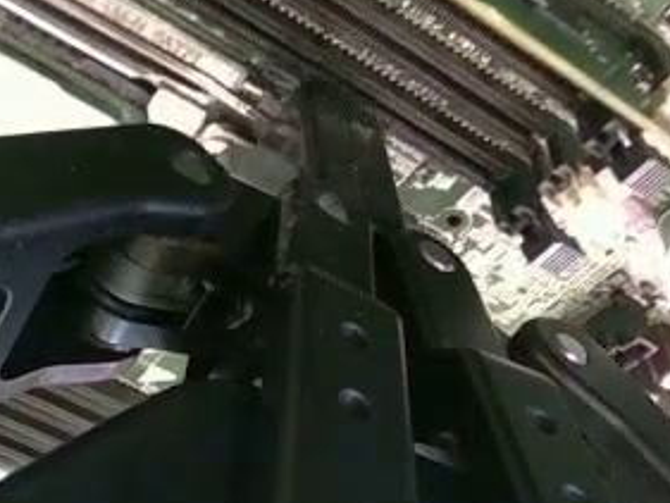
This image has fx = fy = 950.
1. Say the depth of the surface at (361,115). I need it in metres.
0.152
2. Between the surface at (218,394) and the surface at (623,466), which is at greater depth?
surface at (623,466)
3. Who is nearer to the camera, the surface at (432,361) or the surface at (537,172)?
surface at (432,361)
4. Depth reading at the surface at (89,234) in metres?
0.096
